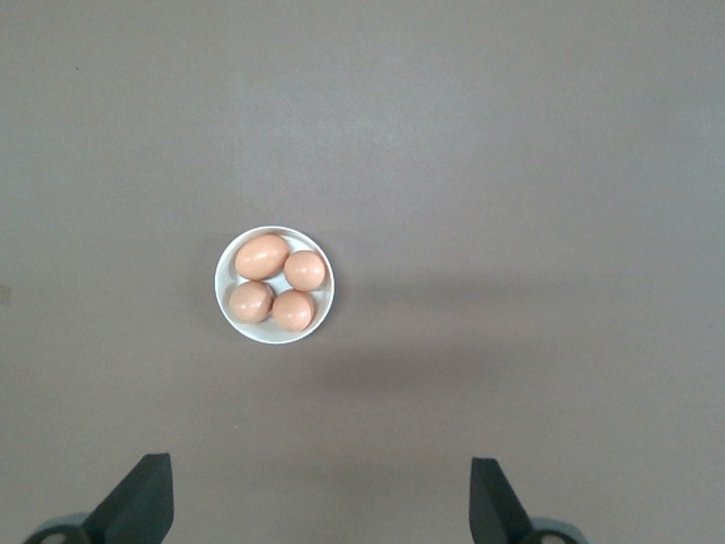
From where the picture was taken, the point at (372, 427) is about 57.3 centimeters away.
The z-distance from the camera to the point at (203, 260) is 54.9 centimeters.
Seen from the camera, the point at (338, 463) lies at a depth of 58.0 centimeters.
From the viewpoint of this photo, the point at (109, 286) is 55.5 centimeters away.
The point at (475, 522) sits 14.0 centimeters from the camera.
The z-distance from the camera to the point at (564, 257) is 54.3 centimeters.
The point at (564, 257) lies at a distance from the point at (203, 260) of about 38.8 centimeters.
